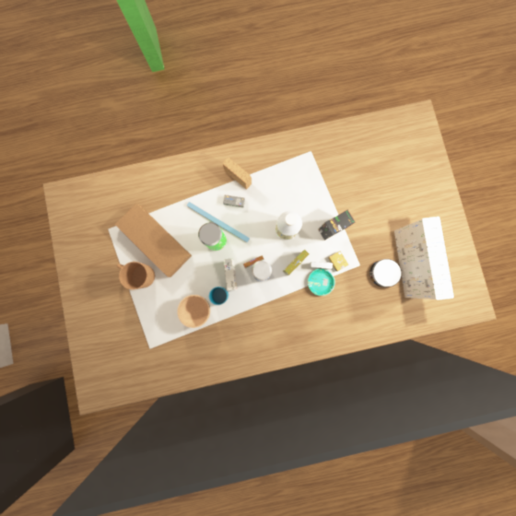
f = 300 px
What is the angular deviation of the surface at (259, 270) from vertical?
89 degrees
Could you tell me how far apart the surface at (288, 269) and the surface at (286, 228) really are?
0.12 m
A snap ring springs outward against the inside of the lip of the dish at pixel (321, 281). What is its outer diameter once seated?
0.08 m
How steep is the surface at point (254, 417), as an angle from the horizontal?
90 degrees
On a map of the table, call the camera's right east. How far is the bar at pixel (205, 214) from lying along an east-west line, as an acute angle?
32 degrees
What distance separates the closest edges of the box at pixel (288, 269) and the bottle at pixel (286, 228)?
0.05 m
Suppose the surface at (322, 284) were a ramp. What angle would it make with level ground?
0 degrees
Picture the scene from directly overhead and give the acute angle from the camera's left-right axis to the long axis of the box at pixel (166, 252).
44 degrees
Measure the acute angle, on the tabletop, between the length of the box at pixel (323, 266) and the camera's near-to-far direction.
82 degrees
